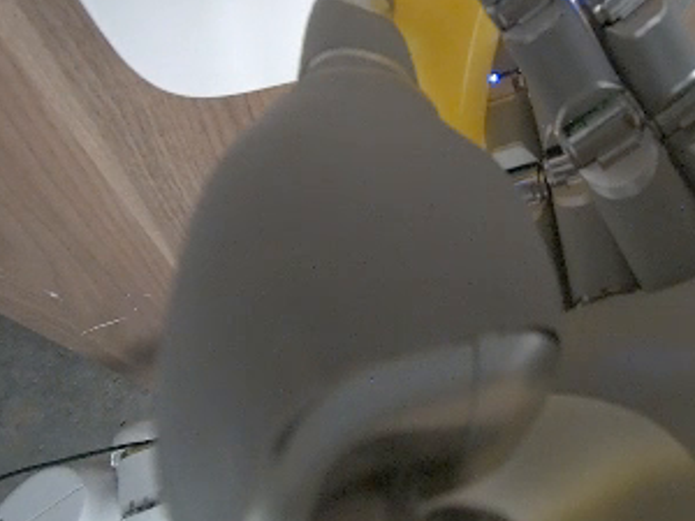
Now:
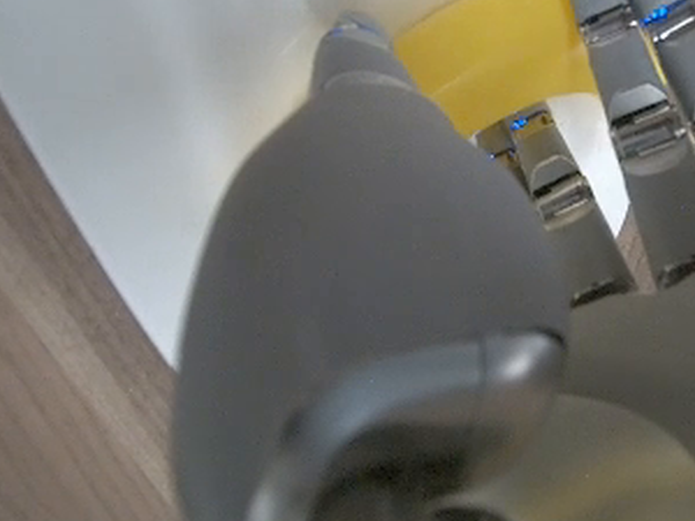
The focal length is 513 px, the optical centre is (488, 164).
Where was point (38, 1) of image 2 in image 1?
out of view
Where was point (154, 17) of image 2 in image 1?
out of view
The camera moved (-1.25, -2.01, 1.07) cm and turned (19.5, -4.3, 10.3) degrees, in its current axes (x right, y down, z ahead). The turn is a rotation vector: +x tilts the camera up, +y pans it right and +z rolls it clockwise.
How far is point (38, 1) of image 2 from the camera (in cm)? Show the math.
Match in image 1: out of view, so can't triangulate
Estimated depth ≈ 10.5 cm
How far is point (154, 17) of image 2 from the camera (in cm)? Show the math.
Match in image 1: out of view, so can't triangulate
Estimated depth ≈ 12.0 cm
